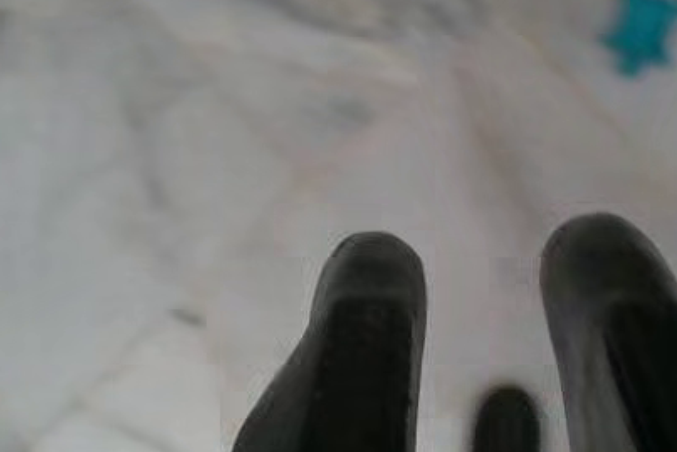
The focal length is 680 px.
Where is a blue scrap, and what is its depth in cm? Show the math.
Location: (645, 27)
Opposite edges: (612, 19), (671, 44)
Apparent size = sqrt((671 - 612)**2 + (44 - 19)**2) = 64 px
Physical size ~ 6.5 cm
Depth = focal length * physical size / apparent size = 680 * 6.5 / 64 = 69.1 cm
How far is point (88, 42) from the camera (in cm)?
78.3
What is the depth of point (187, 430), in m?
0.66
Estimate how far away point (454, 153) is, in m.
0.66
